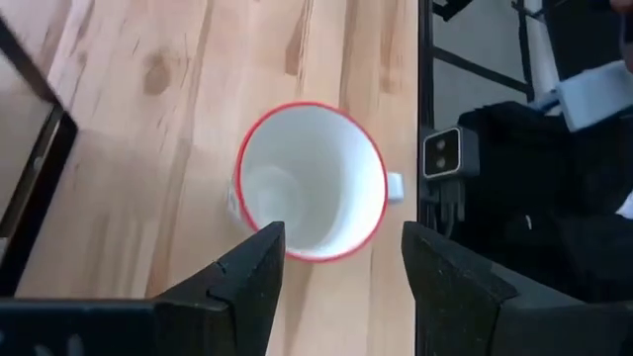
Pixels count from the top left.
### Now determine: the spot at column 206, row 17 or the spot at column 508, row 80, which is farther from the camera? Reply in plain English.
It would be the spot at column 508, row 80.

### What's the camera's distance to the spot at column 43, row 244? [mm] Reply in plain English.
The spot at column 43, row 244 sits about 199 mm away.

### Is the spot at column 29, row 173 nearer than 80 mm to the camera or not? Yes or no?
No

